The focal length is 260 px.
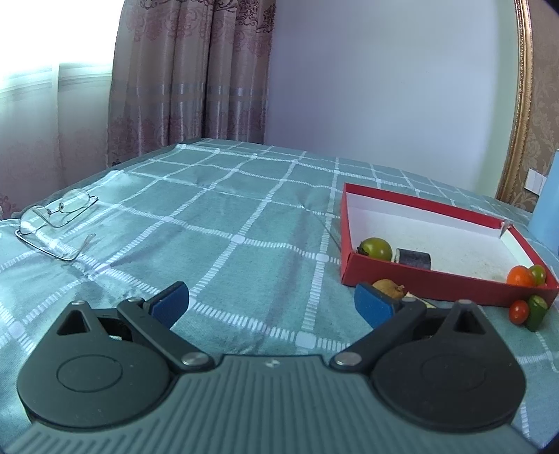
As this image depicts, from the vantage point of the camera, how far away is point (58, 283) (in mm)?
160

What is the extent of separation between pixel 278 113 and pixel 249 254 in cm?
120.2

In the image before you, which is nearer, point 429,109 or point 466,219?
point 466,219

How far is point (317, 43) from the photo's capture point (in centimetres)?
104.3

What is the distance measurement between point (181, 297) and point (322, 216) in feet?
0.799

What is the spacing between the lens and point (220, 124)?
1.017 m

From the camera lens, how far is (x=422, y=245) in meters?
0.288

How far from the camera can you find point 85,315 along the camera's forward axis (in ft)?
0.237

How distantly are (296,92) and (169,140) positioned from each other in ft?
2.268

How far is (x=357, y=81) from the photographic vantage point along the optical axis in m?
1.034

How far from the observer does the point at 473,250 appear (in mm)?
289

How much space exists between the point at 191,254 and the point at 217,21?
3.333ft

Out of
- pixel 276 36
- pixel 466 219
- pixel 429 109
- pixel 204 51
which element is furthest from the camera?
pixel 276 36

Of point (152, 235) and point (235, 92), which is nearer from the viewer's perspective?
point (152, 235)

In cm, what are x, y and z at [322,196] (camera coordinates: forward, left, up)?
(39.8, -7.7, 3.9)

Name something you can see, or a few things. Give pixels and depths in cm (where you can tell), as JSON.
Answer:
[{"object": "box", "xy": [437, 279], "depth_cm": 18.9}, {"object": "dark roll", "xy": [414, 258], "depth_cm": 20.3}, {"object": "small green tomato", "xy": [538, 274]}, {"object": "red tomato", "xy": [519, 312]}, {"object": "brown fruit", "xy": [388, 288]}, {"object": "orange fruit", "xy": [521, 276]}]

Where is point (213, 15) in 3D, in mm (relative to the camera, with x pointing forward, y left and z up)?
(786, 237, 830)

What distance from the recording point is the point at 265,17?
1064 mm
